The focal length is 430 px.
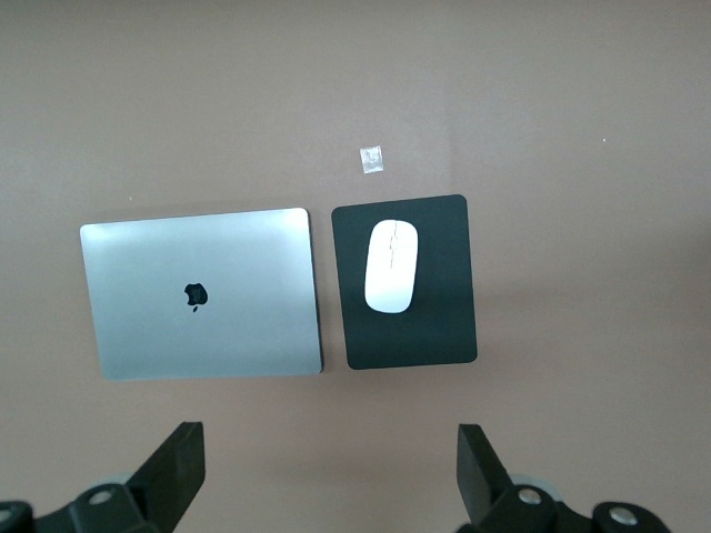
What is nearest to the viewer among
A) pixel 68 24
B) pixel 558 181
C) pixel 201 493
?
pixel 558 181

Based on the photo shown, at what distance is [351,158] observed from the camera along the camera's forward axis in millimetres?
516

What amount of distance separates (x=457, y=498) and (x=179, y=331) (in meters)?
0.42

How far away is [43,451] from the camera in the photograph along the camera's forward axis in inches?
24.37

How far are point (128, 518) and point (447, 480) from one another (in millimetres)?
537

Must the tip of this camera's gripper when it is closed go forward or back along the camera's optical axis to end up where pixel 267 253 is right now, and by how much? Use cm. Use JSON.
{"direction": "forward", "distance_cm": 36.8}

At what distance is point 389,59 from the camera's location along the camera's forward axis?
19.52 inches

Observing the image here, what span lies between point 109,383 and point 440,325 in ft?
1.50

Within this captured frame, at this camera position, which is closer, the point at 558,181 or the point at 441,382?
the point at 558,181

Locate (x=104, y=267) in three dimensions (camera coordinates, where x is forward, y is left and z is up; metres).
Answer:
(0.560, 0.333, 0.006)

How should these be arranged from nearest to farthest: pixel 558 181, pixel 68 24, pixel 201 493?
pixel 558 181, pixel 68 24, pixel 201 493

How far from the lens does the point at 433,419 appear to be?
55.0 centimetres

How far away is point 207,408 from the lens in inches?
22.88

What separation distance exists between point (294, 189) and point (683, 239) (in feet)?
1.50

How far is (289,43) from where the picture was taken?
50.5cm

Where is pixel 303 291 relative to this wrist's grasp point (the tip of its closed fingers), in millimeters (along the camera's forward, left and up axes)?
(370, 58, 37)

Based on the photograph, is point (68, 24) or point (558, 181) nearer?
point (558, 181)

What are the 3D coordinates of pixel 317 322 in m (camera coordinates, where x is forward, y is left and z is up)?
(0.539, 0.052, -0.064)

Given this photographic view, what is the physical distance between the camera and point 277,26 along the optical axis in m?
0.50

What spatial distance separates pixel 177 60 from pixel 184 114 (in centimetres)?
6.5

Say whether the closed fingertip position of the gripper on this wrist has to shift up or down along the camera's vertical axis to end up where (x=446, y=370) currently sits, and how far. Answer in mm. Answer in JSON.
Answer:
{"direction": "down", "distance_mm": 62}

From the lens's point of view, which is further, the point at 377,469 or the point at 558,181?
the point at 377,469

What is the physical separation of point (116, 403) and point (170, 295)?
7.26 inches

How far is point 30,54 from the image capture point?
0.54 metres

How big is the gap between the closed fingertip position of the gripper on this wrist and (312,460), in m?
0.46

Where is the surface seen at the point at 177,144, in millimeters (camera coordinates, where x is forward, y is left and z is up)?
(535, 227, 158)

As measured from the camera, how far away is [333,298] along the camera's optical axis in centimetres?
54.2
